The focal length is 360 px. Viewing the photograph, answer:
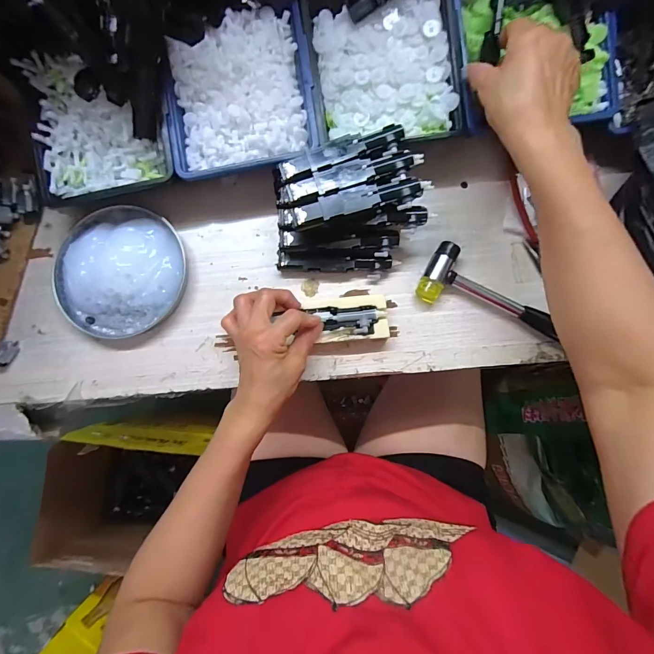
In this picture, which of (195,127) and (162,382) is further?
(162,382)

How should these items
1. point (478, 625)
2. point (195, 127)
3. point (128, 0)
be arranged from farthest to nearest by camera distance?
point (195, 127) > point (128, 0) > point (478, 625)

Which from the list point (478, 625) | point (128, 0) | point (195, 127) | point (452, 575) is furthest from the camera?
point (195, 127)

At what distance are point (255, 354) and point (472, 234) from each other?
0.884 feet

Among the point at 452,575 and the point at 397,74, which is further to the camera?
the point at 397,74

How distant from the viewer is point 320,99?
351mm

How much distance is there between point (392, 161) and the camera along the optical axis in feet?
1.101

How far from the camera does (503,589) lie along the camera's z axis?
0.771ft

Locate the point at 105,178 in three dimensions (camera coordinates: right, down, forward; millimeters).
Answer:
(-235, -158, 361)

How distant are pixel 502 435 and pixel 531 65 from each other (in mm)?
806

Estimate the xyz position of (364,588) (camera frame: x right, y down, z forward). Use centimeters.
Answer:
(2.4, 17.3, 25.4)

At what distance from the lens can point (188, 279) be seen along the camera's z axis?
392 millimetres

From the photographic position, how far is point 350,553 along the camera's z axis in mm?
276

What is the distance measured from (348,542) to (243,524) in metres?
0.171

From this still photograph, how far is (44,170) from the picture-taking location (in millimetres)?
346

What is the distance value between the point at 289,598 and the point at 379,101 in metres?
0.426

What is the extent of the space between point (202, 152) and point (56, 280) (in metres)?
0.217

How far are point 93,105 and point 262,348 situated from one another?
30.9 cm

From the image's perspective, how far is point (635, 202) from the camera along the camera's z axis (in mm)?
376

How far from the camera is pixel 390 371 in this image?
39.4cm

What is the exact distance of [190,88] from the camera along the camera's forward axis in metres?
0.352

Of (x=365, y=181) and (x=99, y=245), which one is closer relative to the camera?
(x=365, y=181)

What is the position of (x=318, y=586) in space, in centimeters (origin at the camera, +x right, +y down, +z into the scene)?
(-0.7, 16.9, 24.7)
